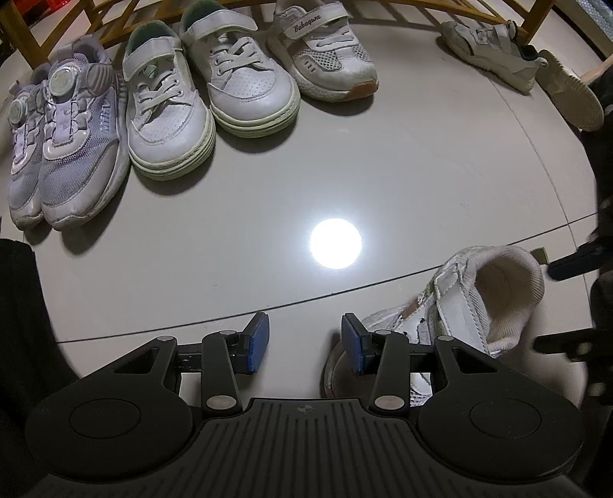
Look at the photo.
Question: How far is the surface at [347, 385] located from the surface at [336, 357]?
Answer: 2.0 cm.

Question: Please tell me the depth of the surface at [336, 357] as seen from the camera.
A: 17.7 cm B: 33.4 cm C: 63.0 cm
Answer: A: 17.7 cm

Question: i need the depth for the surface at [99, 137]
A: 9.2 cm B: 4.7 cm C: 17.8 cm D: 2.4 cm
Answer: C: 17.8 cm

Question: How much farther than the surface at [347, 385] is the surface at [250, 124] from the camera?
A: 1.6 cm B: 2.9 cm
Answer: B: 2.9 cm

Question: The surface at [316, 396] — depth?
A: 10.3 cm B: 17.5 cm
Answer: B: 17.5 cm

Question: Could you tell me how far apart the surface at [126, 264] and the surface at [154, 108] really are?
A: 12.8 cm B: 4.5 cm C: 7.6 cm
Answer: A: 12.8 cm

